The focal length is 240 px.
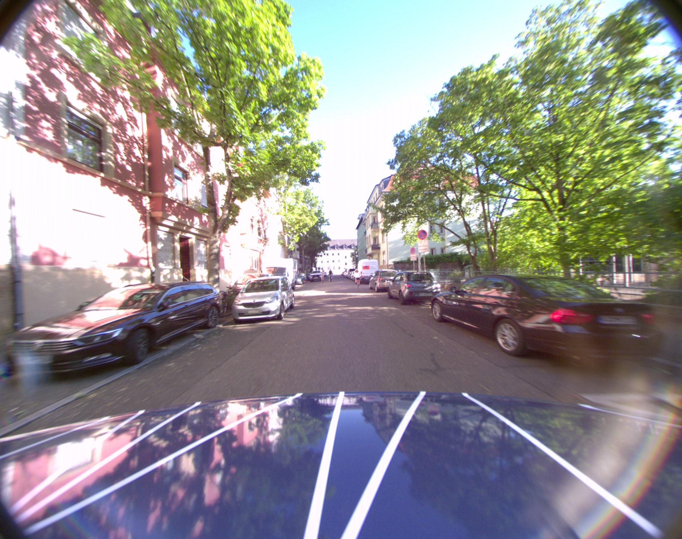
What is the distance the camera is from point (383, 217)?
14.8 metres

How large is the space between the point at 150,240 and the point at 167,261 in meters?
1.42

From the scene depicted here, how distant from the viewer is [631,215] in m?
5.51

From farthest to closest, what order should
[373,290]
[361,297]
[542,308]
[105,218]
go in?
1. [373,290]
2. [361,297]
3. [105,218]
4. [542,308]

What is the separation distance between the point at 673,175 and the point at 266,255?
27984 millimetres

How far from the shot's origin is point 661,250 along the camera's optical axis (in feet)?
17.4

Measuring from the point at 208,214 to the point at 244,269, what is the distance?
1218 cm

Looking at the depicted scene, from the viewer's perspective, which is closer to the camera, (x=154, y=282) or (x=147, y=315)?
(x=147, y=315)

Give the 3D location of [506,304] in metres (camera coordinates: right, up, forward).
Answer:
(3.36, -0.67, 4.91)

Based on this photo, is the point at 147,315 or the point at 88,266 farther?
the point at 88,266

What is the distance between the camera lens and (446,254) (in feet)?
93.2

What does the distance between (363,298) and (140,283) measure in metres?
10.3

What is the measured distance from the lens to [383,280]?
15772 millimetres

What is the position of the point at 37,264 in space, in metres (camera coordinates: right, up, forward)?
(-7.93, 0.19, 6.23)

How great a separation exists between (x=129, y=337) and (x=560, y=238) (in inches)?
492

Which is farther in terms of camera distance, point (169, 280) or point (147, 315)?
point (169, 280)

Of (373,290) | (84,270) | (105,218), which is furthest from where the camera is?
(373,290)

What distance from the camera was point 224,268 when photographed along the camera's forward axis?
16.8 metres

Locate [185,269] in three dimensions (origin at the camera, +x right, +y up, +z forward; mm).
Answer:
(-8611, 166, 13145)

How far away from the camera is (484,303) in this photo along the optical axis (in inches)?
192

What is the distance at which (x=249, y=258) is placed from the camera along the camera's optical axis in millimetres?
22197

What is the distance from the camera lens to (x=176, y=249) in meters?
11.8

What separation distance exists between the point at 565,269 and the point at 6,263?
15.1 meters
